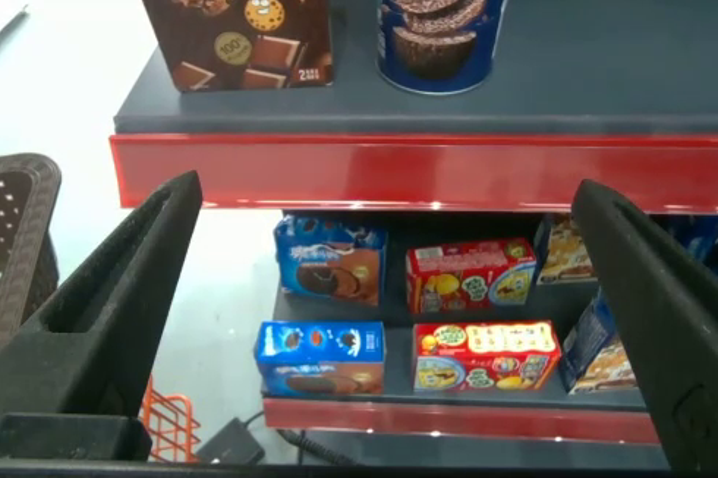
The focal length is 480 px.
Query: What is the distance between the camera and the brown cookie box near <233, 47>? Use a full sentence.
Result: In camera coordinates, the brown cookie box near <233, 47> has a depth of 23.3 cm.
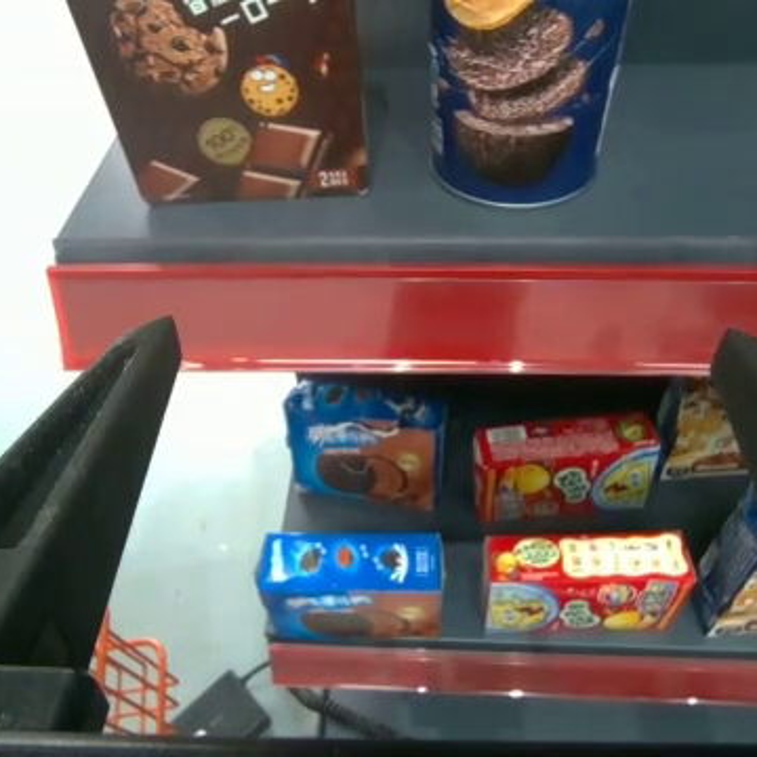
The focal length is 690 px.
Query: What is the distance between the camera and the orange box near <585, 581>? Use a full sentence.
Result: In camera coordinates, the orange box near <585, 581> has a depth of 46.5 cm.
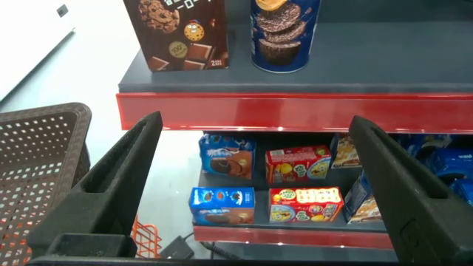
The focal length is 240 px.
Query: What is the distance between the camera and the blue can near <283, 18>? Use a full sentence.
Result: In camera coordinates, the blue can near <283, 18> has a depth of 20.3 cm.
